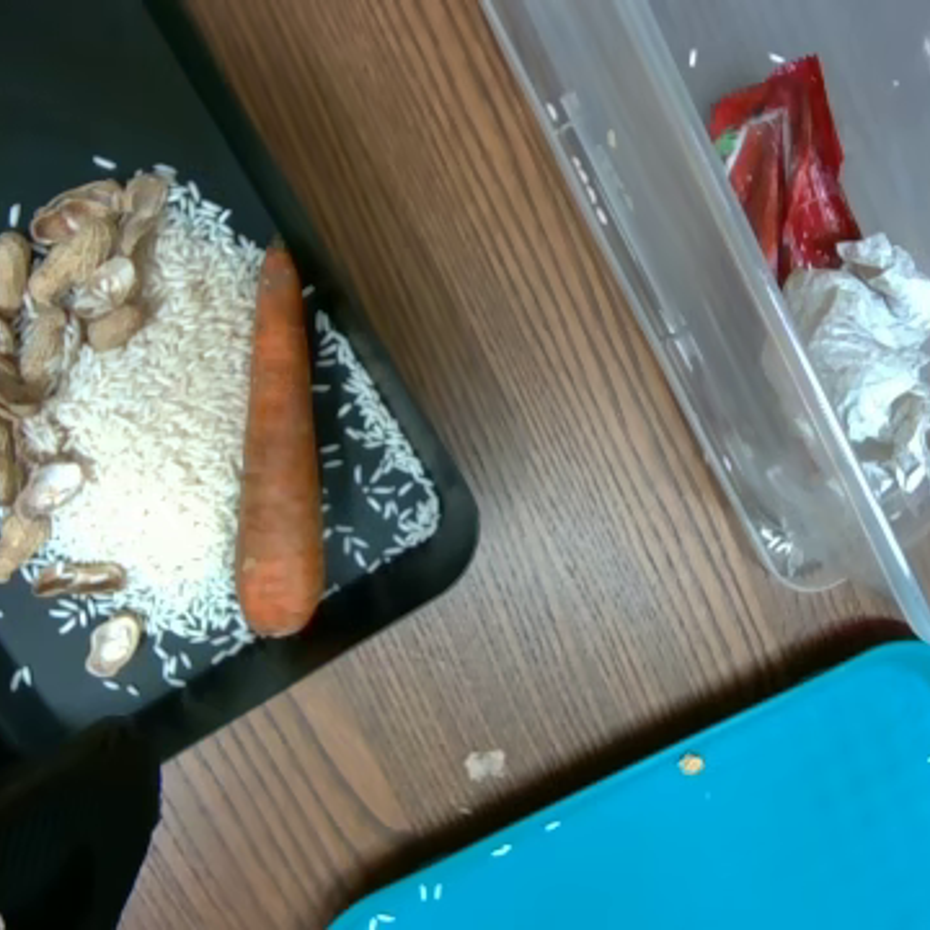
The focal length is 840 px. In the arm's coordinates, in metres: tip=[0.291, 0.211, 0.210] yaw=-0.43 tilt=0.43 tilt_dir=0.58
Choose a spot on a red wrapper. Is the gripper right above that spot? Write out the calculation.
Red wrapper: pixel (776, 140)
Spot straight below the gripper: (416, 506)
Error right in the picture ≈ 0.121 m
Error up in the picture ≈ 0.129 m
Picture right, in the arm's axes = (cos(yaw), sin(yaw)) = (cos(-0.43), sin(-0.43)) = (0.909, -0.417)
Picture up, in the arm's axes = (-sin(yaw), cos(yaw)) = (0.417, 0.909)
Move = error right * picture right + error up * picture up = 0.121 * (0.909, -0.417) + 0.129 * (0.417, 0.909) = (0.164, 0.067) m
Target = tip + move = (0.291, 0.211) + (0.164, 0.067) = (0.455, 0.278) m
Distance to move = sqrt(0.164^2 + 0.067^2) = 0.177 m
Lined up (within 0.02 m)? 0.177 >= 0.02, so no
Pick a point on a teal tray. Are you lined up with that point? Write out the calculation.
Teal tray: pixel (794, 838)
Spot straight below the gripper: (416, 506)
Error right in the picture ≈ 0.157 m
Error up in the picture ≈ -0.146 m
Picture right, in the arm's axes = (cos(yaw), sin(yaw)) = (cos(-0.43), sin(-0.43)) = (0.909, -0.417)
Picture up, in the arm's axes = (-sin(yaw), cos(yaw)) = (0.417, 0.909)
Move = error right * picture right + error up * picture up = 0.157 * (0.909, -0.417) + (-0.146) * (0.417, 0.909) = (0.082, -0.198) m
Target = tip + move = (0.291, 0.211) + (0.082, -0.198) = (0.373, 0.013) m
Distance to move = sqrt(0.082^2 + (-0.198)^2) = 0.214 m
Lined up (within 0.02 m)? 0.214 >= 0.02, so no
